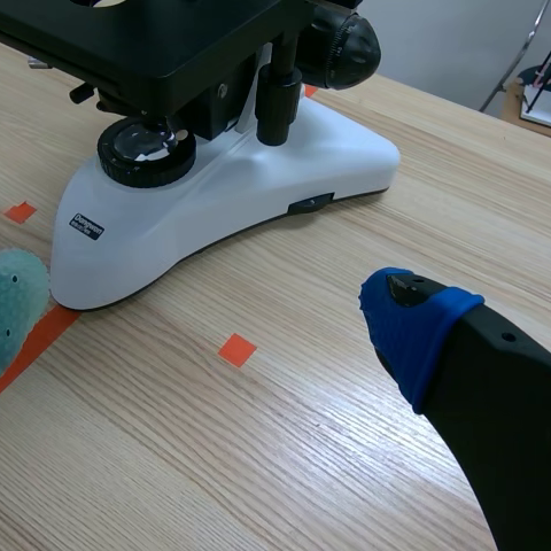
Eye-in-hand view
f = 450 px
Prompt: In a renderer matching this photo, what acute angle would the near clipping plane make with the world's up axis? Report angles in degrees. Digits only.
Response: 54

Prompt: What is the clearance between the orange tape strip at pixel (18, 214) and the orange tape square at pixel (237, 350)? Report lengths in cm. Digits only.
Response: 20

